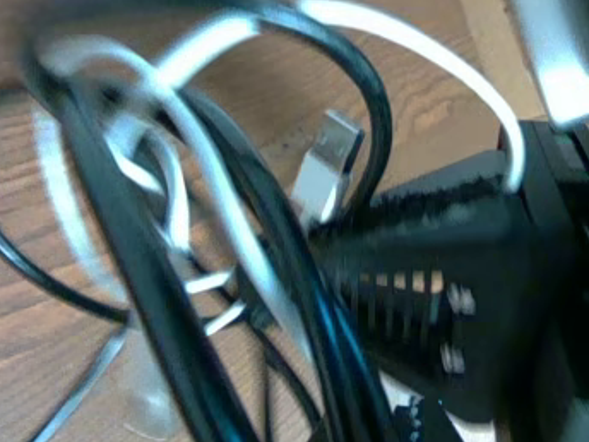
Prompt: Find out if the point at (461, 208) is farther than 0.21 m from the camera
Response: No

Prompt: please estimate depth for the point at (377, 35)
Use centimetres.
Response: About 61.6 cm

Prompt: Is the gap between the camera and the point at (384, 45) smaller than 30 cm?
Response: No

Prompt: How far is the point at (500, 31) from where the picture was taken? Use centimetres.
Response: About 79.9 cm

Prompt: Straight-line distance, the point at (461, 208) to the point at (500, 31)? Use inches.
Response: About 30.3 in

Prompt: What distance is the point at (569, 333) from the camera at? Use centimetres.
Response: About 11.5 cm

